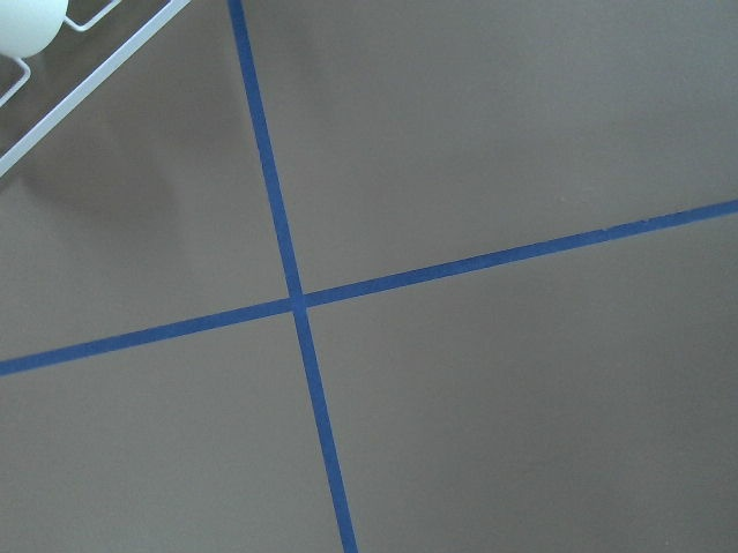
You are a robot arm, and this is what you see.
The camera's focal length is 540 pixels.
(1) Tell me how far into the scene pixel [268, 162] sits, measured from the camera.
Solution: 39.1 centimetres.
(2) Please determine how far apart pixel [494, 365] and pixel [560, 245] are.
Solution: 10.2 centimetres.
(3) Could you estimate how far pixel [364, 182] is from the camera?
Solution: 39.5 centimetres.
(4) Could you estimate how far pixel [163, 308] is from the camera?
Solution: 38.5 centimetres.
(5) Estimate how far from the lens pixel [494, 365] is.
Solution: 39.6 centimetres.
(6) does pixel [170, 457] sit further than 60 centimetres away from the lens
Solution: No.
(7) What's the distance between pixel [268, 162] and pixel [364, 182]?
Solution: 7.1 centimetres.
